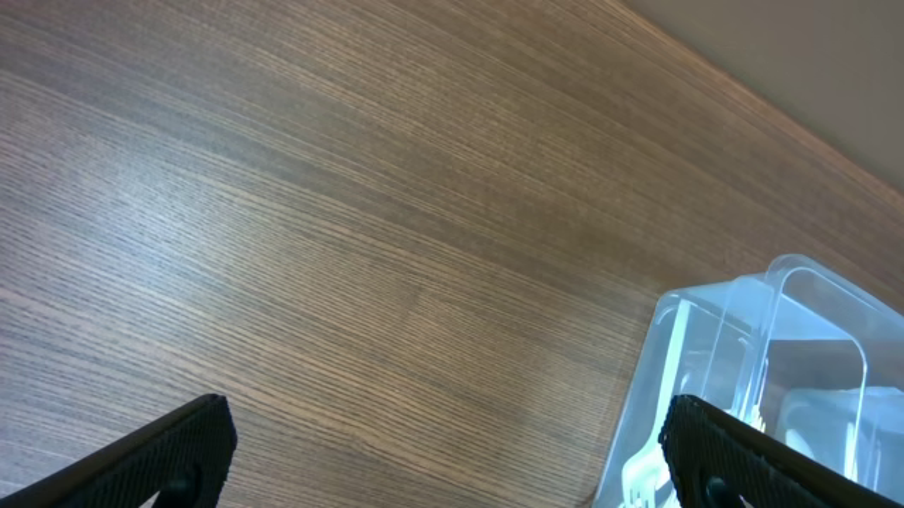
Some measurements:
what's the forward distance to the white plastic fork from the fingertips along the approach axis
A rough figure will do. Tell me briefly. I'd say 146 mm.
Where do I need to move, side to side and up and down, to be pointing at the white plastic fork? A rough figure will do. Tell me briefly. Approximately 132 mm right and 195 mm down.
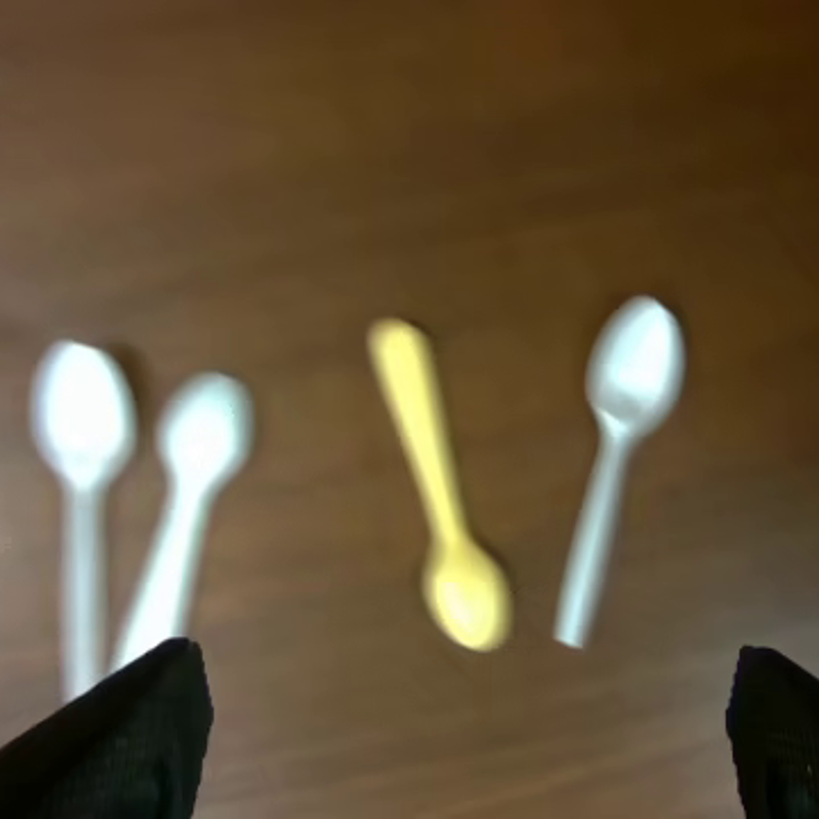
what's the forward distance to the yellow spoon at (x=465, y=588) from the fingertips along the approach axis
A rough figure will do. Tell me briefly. I'd say 212 mm.
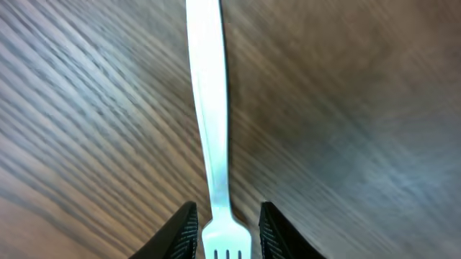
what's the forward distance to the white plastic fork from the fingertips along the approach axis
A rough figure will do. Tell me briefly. I'd say 16 mm.
